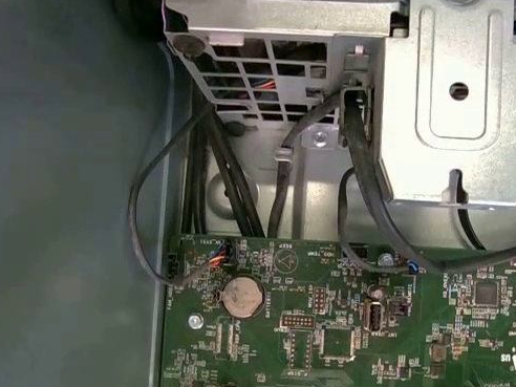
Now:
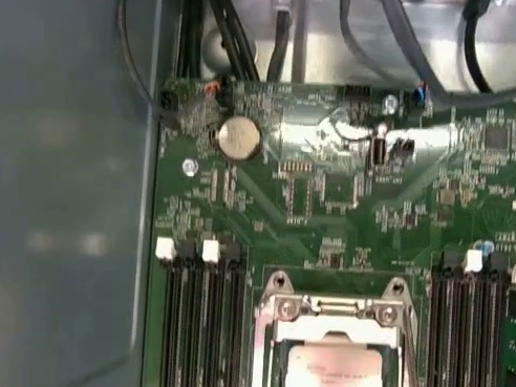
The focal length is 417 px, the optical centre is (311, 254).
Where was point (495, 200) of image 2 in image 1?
[485, 353]
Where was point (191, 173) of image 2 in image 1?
[197, 327]
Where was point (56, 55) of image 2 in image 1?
[75, 296]
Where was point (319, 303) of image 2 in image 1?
out of view
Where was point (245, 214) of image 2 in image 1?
[249, 366]
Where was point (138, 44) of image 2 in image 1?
[147, 219]
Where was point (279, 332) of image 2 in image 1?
out of view
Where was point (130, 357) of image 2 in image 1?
out of view
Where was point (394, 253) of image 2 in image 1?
out of view
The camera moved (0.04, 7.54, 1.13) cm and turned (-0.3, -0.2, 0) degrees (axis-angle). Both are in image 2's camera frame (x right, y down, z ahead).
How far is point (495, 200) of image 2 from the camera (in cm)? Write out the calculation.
Same point in image 1: (485, 353)
Lens distortion: small
With the camera's turn undone = (485, 353) rotated by (0.3, 0.2, 0) degrees = (486, 351)
Parallax in y = 351 − 200 = 151 px
Pixels from centre = 351 − 254 = 97 px
Depth = (focal length × move down − pixels from centre × move ahead) ÷ parallax = (417 × 7.54 − 97 × 1.13) ÷ 151 = (3144.18 − 109.61) ÷ 151 = 3034.57 ÷ 151 = 20.1 cm
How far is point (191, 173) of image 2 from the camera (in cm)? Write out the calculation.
Same point in image 1: (197, 327)
Lens distortion: small
With the camera's turn undone = (197, 327) rotated by (0.3, 0.2, 0) degrees = (199, 325)
Parallax in y = 325 − 173 = 152 px
Pixels from centre = 325 − 254 = 71 px
Depth = (focal length × move down − pixels from centre × move ahead) ÷ parallax = (417 × 7.54 − 71 × 1.13) ÷ 152 = (3144.18 − 80.23) ÷ 152 = 3063.95 ÷ 152 = 20.2 cm
